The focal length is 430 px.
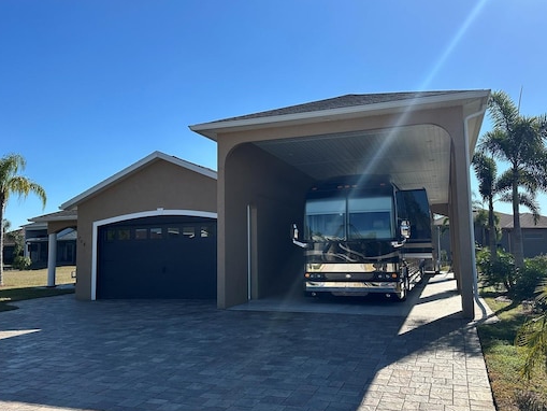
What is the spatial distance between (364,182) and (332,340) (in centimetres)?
508

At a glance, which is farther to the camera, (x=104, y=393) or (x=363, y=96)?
(x=363, y=96)

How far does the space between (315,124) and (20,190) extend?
17.2 m

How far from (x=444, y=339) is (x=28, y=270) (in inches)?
1426

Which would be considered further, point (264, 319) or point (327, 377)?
point (264, 319)

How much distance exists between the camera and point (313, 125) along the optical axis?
10.0 meters

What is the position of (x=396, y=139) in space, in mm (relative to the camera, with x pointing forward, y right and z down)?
(12041, 3415, -1846)

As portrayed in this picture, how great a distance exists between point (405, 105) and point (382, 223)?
9.90 ft

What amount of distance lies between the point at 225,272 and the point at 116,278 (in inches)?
210

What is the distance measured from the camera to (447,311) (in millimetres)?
10083

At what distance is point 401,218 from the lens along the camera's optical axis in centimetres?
1098

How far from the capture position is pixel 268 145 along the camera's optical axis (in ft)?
41.2

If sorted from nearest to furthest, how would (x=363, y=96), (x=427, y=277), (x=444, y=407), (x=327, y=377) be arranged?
(x=444, y=407)
(x=327, y=377)
(x=363, y=96)
(x=427, y=277)

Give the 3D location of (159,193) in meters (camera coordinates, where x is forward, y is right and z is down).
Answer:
(13.29, -3.47, -0.38)

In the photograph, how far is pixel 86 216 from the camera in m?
14.4

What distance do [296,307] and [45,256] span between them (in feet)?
145

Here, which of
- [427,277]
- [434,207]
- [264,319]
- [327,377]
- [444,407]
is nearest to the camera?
[444,407]

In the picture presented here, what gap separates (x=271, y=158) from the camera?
13.9 meters

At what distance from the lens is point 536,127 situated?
50.4ft

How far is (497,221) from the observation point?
3021 cm

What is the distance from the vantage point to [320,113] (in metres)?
9.45

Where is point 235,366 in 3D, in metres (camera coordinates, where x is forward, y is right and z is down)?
(5.93, -0.51, 2.18)

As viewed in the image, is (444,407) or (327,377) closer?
(444,407)
